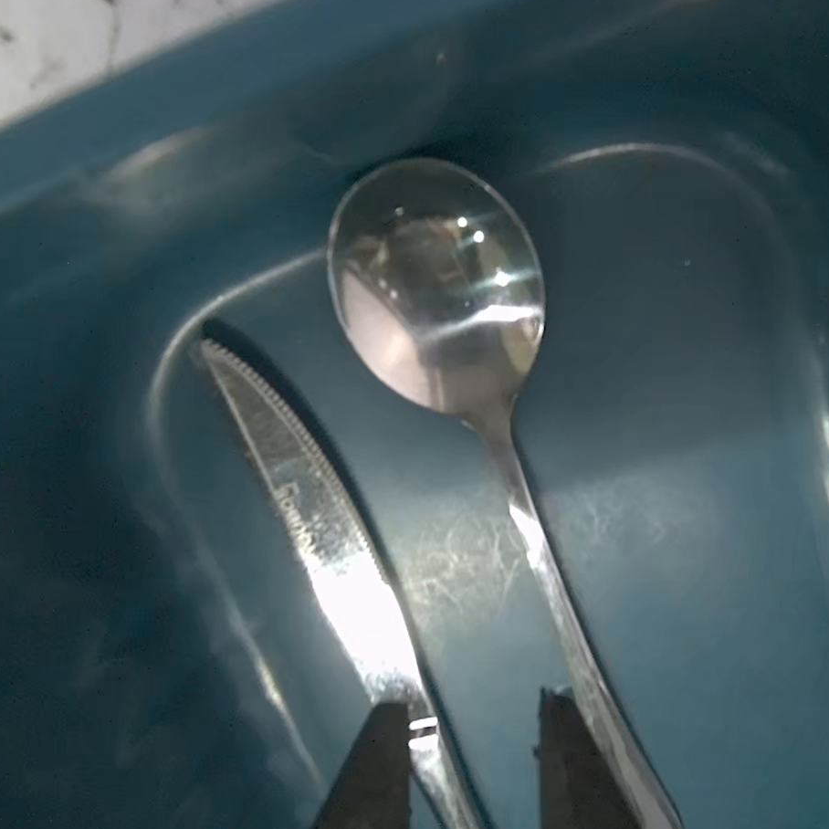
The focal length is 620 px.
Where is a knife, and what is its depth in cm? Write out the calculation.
Pixel: (327, 530)
Endpoints: (348, 654), (407, 625)
Apparent span = √((407 − 348)² + (654 − 625)²) = 66 px
Real span ≈ 1.5 cm
Depth = focal length × real span / apparent span = 620 × 1.5 / 66 = 14.1 cm
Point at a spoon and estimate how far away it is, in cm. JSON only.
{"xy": [436, 276], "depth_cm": 9.7}
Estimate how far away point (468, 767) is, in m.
0.148
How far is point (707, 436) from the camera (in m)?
0.119
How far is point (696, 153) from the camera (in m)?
0.102
